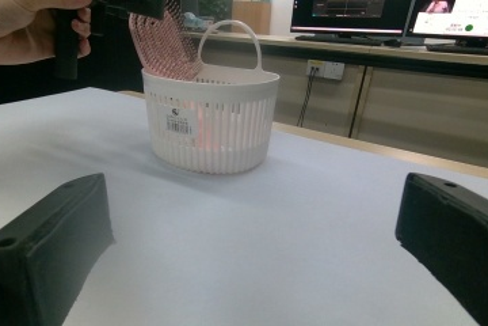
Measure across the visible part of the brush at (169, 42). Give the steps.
Real span ≈ 6.7 cm
Edge pixels: (138, 54), (187, 36)
Span in pixels = √((187 - 138)² + (54 - 36)²) = 52 px
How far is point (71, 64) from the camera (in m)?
0.344
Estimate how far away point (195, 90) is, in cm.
28.2
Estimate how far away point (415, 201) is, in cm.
8.2
